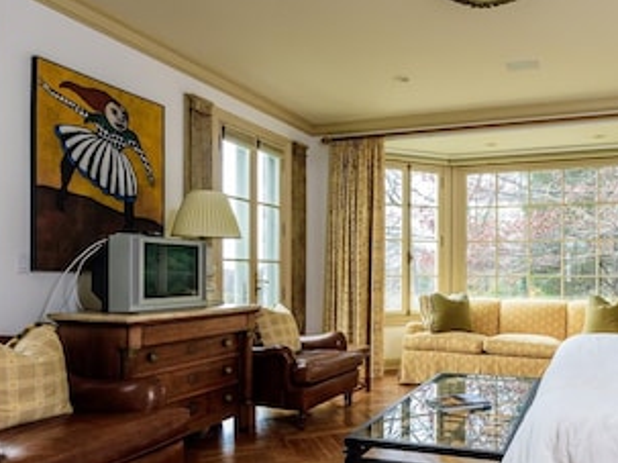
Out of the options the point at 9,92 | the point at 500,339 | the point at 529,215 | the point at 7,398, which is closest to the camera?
the point at 7,398

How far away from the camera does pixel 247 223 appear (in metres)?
4.72

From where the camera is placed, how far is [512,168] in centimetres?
570

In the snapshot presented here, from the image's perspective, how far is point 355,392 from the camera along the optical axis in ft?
15.5

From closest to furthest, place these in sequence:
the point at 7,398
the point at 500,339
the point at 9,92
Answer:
the point at 7,398 < the point at 9,92 < the point at 500,339

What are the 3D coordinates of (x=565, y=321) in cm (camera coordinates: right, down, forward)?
(248, 86, 476)

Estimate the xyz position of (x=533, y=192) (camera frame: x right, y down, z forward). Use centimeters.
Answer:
(249, -43, 563)

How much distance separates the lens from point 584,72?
3595 mm

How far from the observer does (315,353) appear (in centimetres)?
413

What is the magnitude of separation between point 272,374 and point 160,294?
99 cm

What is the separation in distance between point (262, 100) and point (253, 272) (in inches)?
56.0

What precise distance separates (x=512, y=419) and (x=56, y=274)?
2.46 metres

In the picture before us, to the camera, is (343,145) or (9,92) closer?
(9,92)

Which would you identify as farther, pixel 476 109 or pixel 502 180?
pixel 502 180

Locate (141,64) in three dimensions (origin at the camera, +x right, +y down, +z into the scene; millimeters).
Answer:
(-961, -1012, 3756)

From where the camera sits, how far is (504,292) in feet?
18.7

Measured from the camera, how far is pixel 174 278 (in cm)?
333

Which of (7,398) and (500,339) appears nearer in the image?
(7,398)

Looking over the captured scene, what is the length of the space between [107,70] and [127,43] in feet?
0.77

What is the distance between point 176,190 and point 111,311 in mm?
1122

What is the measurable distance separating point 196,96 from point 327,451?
256 cm

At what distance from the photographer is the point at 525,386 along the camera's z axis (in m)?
2.69

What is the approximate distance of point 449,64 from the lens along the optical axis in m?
3.69
